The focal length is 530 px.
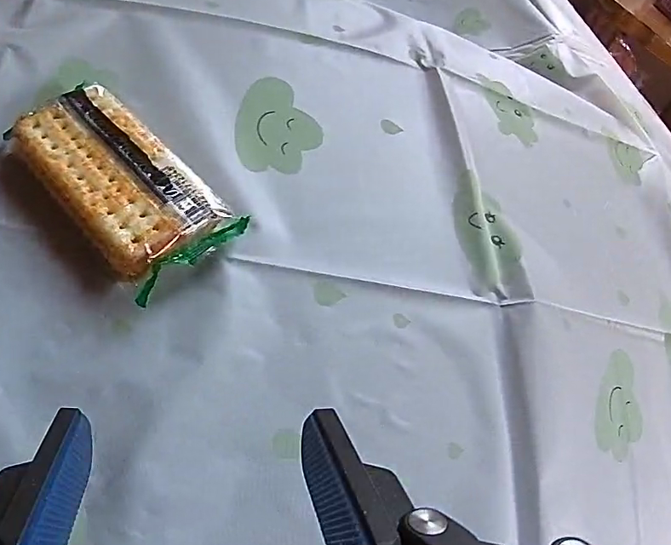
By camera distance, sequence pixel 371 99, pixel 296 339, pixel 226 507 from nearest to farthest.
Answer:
1. pixel 226 507
2. pixel 296 339
3. pixel 371 99

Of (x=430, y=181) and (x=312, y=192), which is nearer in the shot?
(x=312, y=192)

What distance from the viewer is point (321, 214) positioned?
23.6 centimetres

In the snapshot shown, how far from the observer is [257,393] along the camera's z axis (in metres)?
0.183

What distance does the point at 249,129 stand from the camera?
24.6 cm

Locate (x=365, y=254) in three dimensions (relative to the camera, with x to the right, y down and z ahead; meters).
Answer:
(0.014, -0.008, 0.234)

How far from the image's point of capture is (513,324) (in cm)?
24.8

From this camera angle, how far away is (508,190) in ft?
0.982

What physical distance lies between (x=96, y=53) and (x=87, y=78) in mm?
21

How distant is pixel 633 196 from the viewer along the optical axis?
1.201 feet

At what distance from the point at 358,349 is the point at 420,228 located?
0.251ft

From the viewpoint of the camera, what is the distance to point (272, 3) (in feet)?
1.015

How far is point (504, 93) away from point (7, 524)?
0.381m

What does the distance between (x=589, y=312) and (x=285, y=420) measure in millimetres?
194

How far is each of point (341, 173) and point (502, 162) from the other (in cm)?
11.9

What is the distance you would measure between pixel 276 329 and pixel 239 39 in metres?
0.179

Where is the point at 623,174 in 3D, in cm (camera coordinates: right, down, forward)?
(23.9, -7.7, 37.4)

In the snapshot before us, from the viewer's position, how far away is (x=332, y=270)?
0.222 m

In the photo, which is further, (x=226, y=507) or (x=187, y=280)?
(x=187, y=280)

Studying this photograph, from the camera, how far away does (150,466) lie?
15.5cm

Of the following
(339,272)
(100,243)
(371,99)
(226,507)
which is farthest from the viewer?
(371,99)

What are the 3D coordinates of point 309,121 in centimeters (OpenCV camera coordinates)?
(-1.1, -7.8, 26.4)

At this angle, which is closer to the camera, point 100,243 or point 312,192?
point 100,243
